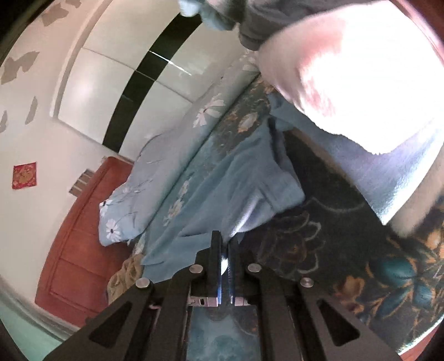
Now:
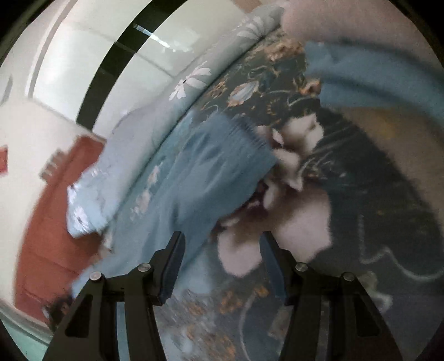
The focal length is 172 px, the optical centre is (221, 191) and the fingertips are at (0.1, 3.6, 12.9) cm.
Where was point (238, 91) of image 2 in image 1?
[245, 120]
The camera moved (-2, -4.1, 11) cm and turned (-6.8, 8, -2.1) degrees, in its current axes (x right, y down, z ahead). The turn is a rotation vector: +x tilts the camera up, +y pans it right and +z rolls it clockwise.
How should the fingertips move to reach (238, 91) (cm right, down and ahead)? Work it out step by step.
Match in image 1: (245, 120)
Lens distortion: too large to triangulate
Depth by eye ≈ 27.6 cm
Right of the camera ≈ 3.2 cm
Down from the camera ≈ -18.3 cm
Offset = (right, down, depth) − fingertips = (3.2, -18.3, 27.6) − (0.1, 3.6, 12.9) = (3.1, -21.9, 14.7) cm
Between the fingers? no
